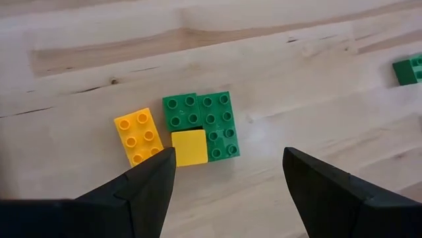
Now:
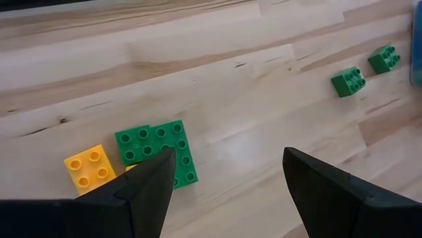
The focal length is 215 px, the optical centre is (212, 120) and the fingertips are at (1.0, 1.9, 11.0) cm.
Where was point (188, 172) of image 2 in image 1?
[232, 145]
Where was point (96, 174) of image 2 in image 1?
[143, 136]
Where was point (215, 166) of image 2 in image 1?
[256, 143]
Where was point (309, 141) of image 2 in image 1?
[358, 130]
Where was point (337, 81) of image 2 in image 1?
[400, 67]
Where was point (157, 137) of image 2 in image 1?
[203, 106]
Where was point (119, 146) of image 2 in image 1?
[166, 111]
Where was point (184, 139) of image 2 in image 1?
[230, 111]
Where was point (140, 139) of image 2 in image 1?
[187, 107]
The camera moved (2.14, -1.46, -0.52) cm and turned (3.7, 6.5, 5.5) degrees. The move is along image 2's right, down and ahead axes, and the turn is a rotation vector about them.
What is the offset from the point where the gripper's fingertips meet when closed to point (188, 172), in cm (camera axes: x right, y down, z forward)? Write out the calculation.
In image 1: (232, 145)
Lens distortion: small
Corrected for the turn = (232, 145) rotated by (-3.7, -6.5, -5.5) degrees = (211, 158)
Shift in x = 211 - 188 = 23 px
Pixels from centre = 211 - 212 = -1 px
Depth = (focal length * move right - pixels from centre * move ahead) / shift = (215 * 2.14 - (-1) * (-0.52)) / 23 = (460.1 - 0.52) / 23 = 459.58 / 23 = 20.0 cm
Right of the camera = (x - centre x) * depth / focal length = (188 - 212) * 20.0 / 215 = -2.2 cm
Down from the camera = (y - centre y) * depth / focal length = (172 - 120) * 20.0 / 215 = 4.8 cm
From the fingertips = (right, down, depth) - fingertips = (-2.2, 4.8, 20.0) - (1.0, 1.9, 11.0) = (-3.2, 2.9, 9.0) cm
Between the fingers? no
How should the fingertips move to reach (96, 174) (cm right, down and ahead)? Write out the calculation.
In image 1: (143, 136)
Lens distortion: small
Corrected for the turn = (143, 136) rotated by (-3.7, -6.5, -5.5) degrees = (117, 159)
Shift in x = 117 - 96 = 21 px
Pixels from centre = 117 - 212 = -95 px
Depth = (focal length * move right - pixels from centre * move ahead) / shift = (215 * 2.14 - (-95) * (-0.52)) / 21 = (460.1 - 49.4) / 21 = 410.7 / 21 = 19.6 cm
Right of the camera = (x - centre x) * depth / focal length = (96 - 212) * 19.6 / 215 = -10.6 cm
Down from the camera = (y - centre y) * depth / focal length = (174 - 120) * 19.6 / 215 = 4.9 cm
From the fingertips = (right, down, depth) - fingertips = (-10.6, 4.9, 19.6) - (1.0, 1.9, 11.0) = (-11.6, 3.0, 8.6) cm
Between the fingers? no
